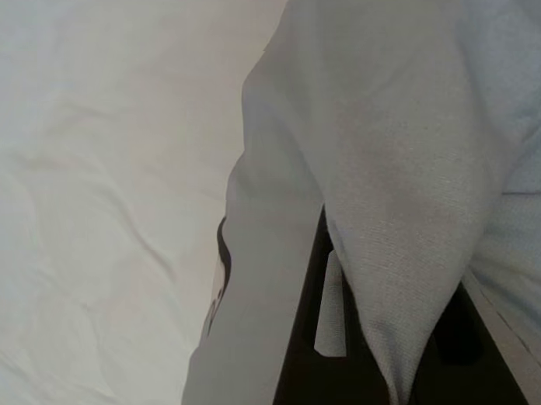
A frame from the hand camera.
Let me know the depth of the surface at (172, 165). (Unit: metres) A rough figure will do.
0.64 metres

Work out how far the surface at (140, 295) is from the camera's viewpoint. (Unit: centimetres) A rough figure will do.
72 centimetres

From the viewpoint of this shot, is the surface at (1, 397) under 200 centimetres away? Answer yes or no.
yes

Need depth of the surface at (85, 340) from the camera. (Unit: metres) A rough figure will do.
0.81 metres

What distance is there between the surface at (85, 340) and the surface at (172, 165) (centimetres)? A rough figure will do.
35 centimetres

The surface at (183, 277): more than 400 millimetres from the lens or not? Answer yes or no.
yes

